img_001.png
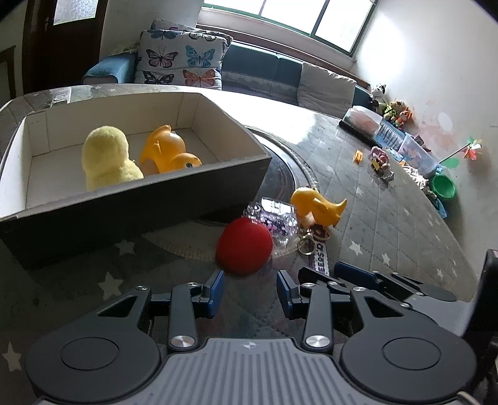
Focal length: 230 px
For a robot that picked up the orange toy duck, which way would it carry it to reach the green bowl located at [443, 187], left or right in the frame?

right

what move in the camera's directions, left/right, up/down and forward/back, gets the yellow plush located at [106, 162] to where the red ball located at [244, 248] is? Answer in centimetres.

right: 11.8 cm / down: 7.5 cm / forward: 4.5 cm

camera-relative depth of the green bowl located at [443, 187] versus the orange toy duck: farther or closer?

farther

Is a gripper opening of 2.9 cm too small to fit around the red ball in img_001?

yes

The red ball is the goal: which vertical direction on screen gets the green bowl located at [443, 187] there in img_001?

down

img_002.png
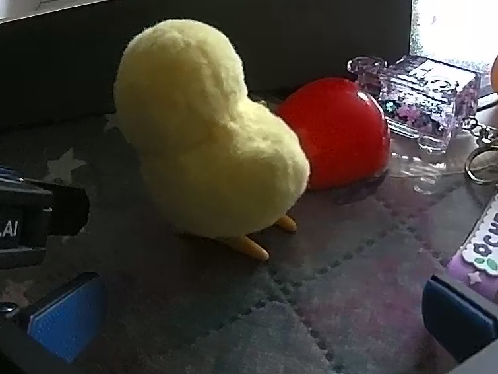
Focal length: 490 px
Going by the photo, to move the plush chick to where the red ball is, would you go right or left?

right

